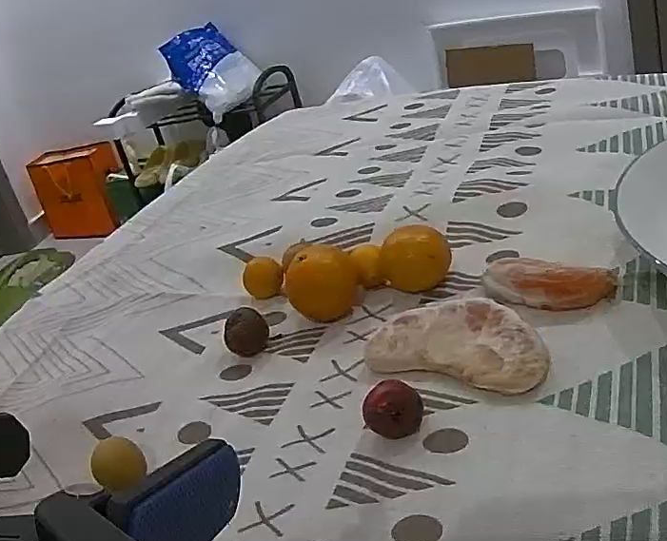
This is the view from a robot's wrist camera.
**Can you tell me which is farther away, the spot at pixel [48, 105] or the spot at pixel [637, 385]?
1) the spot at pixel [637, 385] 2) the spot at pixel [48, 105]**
2

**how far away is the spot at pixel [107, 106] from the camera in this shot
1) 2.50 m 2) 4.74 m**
1

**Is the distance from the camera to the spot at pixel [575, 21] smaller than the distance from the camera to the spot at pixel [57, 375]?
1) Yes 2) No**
2

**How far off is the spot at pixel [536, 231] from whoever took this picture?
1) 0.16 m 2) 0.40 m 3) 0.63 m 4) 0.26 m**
2

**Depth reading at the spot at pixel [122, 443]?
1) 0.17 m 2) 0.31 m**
2

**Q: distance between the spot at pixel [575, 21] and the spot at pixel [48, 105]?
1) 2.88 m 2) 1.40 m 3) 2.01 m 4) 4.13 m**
3

